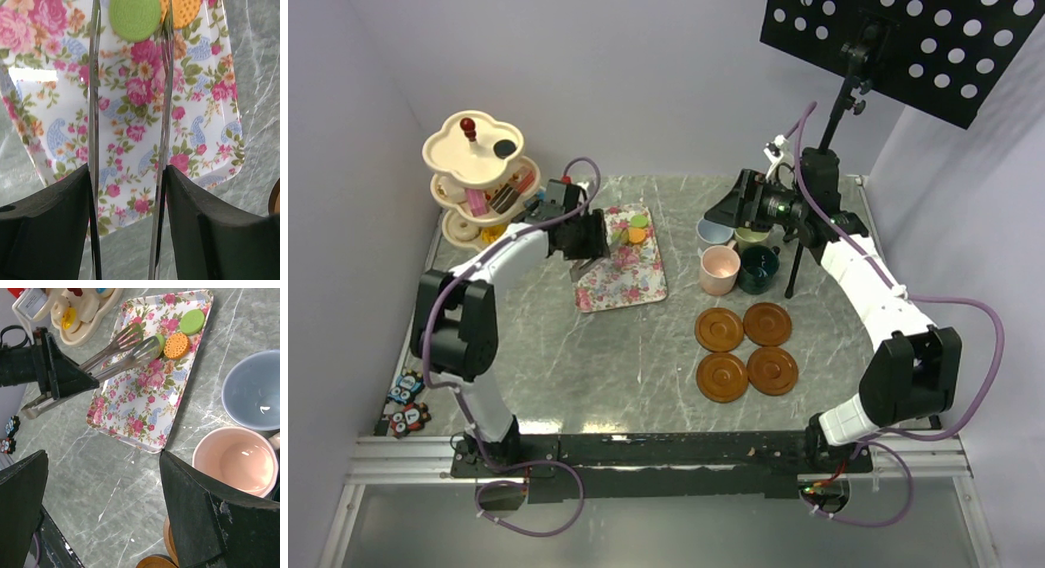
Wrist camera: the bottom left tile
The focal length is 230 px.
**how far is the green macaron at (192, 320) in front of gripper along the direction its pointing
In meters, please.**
0.317 m

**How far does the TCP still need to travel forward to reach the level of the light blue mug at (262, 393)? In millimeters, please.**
136 mm

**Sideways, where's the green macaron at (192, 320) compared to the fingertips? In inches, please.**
right: 5.7 in

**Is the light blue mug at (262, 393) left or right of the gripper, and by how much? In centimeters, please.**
right: 19.4 cm

